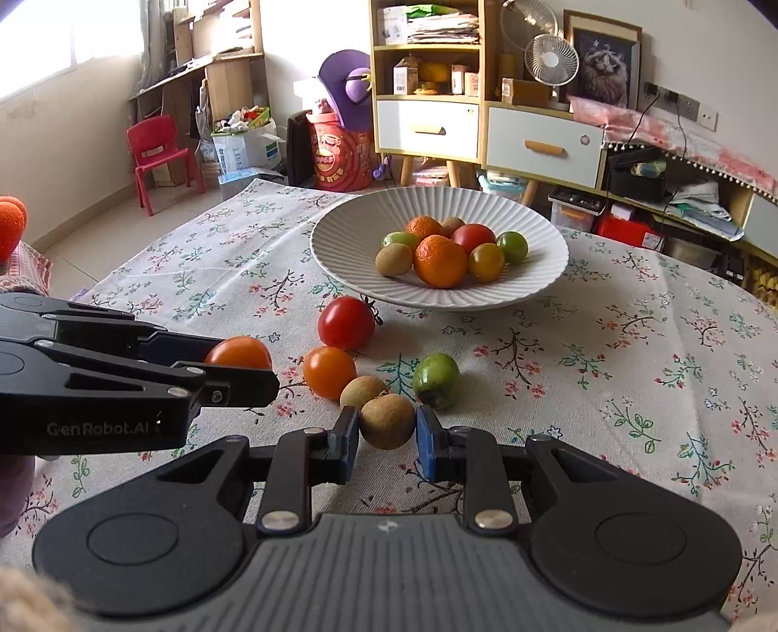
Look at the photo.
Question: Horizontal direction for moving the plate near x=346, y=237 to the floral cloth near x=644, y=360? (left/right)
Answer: Right

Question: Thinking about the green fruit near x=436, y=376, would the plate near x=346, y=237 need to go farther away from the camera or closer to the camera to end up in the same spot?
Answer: Closer

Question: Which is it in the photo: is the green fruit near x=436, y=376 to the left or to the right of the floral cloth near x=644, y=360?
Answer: Left

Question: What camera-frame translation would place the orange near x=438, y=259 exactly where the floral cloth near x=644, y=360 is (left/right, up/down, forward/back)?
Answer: Right by 14.5 cm, then down by 7.2 cm, then back by 4.5 cm

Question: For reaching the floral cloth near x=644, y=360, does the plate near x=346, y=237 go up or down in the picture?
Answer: Down

